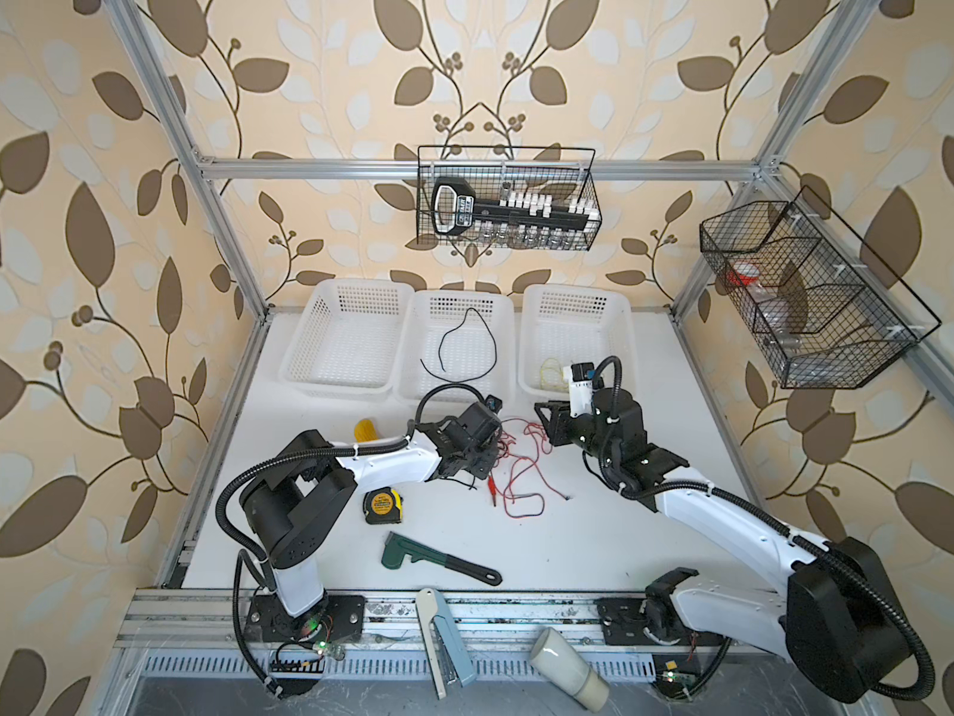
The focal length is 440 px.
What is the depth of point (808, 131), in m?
0.837
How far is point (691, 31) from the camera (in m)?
0.756
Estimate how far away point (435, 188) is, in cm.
82.1
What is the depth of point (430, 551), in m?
0.820
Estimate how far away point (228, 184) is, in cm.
98.5
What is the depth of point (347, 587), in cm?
79.3
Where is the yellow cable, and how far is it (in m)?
(541, 367), 1.080 m
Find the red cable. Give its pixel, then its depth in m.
(534, 460), 0.938 m
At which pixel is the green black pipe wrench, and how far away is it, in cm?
(396, 547), 81.9 cm
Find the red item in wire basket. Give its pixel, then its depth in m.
(742, 273), 0.820 m
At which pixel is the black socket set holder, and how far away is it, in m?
(456, 212), 0.861 m
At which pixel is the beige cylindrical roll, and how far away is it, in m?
(552, 656), 0.675 m
